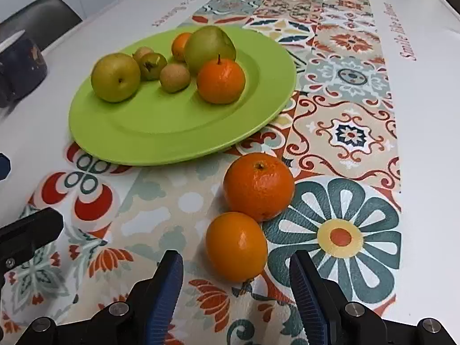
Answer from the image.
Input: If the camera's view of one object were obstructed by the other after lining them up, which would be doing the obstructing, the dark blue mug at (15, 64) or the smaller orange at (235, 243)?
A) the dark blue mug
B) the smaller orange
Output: B
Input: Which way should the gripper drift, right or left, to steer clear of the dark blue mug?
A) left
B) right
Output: B
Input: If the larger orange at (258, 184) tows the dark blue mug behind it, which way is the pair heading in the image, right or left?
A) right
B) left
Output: A
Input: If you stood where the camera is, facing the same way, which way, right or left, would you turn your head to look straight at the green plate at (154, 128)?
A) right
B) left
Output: B
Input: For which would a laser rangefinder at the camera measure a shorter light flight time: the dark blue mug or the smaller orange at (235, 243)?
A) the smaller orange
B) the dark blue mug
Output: A
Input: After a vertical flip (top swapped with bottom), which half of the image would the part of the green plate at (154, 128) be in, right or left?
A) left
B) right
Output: A
